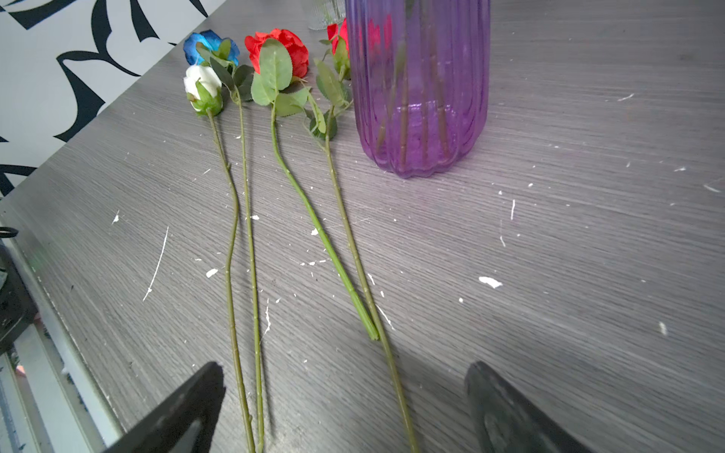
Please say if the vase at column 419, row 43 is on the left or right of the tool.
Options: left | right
right
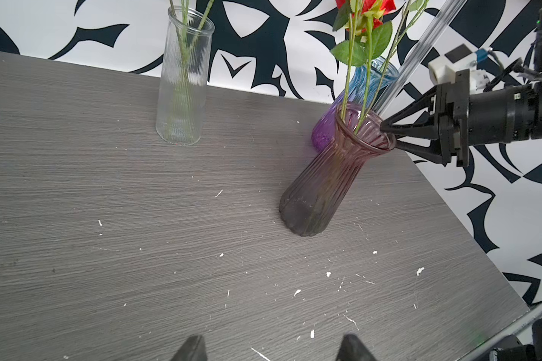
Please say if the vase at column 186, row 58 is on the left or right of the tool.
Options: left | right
left
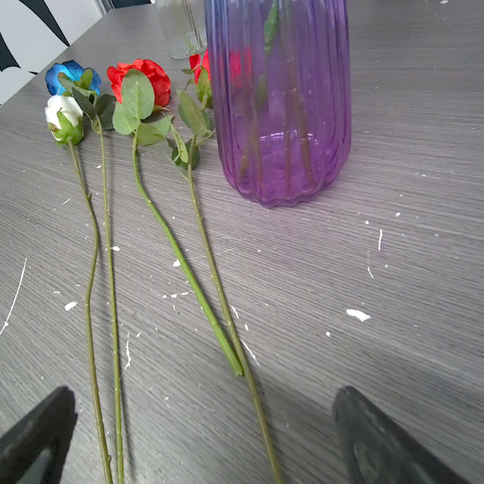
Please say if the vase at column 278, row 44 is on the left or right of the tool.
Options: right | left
right
